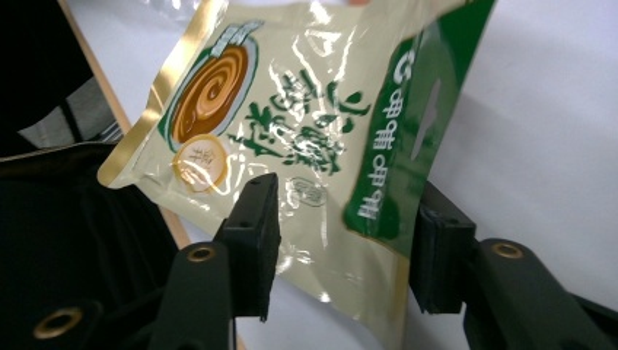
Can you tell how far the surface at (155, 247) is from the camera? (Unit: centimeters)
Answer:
Around 22.6 cm.
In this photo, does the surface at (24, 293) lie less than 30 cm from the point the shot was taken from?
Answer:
Yes.
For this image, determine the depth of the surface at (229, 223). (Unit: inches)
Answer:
Around 3.0 in.
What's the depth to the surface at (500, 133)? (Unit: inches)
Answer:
Around 4.7 in.
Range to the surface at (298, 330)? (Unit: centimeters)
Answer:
Around 11.8 cm.
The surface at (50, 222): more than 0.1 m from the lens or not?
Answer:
Yes.
